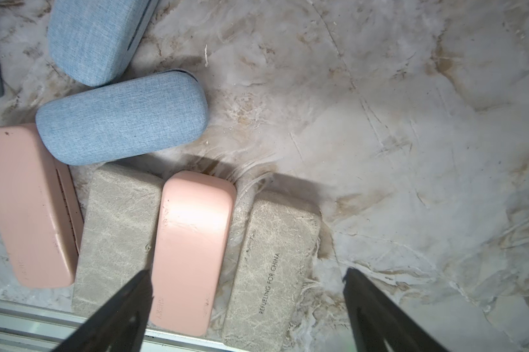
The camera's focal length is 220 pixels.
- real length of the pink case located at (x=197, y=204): 163 millimeters.
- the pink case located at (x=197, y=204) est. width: 67 millimeters.
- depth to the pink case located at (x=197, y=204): 202 millimeters.
